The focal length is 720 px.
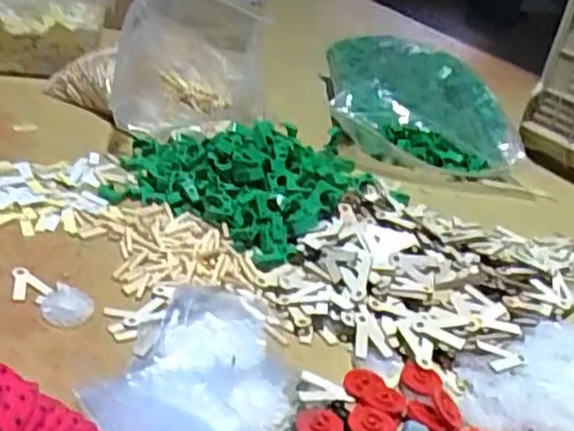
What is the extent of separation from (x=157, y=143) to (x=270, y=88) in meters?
0.48

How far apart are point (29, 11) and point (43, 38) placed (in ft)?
0.14

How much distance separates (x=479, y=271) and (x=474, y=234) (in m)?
0.09

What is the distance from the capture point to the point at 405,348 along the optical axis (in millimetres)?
578

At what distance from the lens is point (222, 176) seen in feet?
2.40

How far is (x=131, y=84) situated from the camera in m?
0.86

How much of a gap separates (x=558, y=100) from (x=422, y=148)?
0.20m

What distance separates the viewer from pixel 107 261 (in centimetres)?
62.8

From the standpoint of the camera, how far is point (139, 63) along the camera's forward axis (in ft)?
2.82

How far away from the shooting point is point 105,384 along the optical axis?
19.58 inches

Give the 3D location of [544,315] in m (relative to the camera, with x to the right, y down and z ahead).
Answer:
(0.230, 0.089, 0.645)

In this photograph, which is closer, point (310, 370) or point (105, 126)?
point (310, 370)

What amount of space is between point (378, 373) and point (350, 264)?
11.5 centimetres

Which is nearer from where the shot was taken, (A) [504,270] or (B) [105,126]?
(A) [504,270]

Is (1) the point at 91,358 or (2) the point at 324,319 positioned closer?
(1) the point at 91,358

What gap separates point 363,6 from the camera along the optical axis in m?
1.71

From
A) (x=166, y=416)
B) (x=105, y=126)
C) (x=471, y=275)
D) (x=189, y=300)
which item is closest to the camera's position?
(x=166, y=416)

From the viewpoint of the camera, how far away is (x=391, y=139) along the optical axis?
926 millimetres

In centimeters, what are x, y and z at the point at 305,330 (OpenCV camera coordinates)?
(1.5, 9.5, 59.0)

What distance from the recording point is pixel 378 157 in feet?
3.05

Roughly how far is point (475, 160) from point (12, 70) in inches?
23.75

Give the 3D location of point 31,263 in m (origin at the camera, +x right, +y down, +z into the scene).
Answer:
(-0.214, 0.040, 0.599)

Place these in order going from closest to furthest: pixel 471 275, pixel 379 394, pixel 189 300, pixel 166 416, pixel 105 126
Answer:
pixel 166 416, pixel 379 394, pixel 189 300, pixel 471 275, pixel 105 126
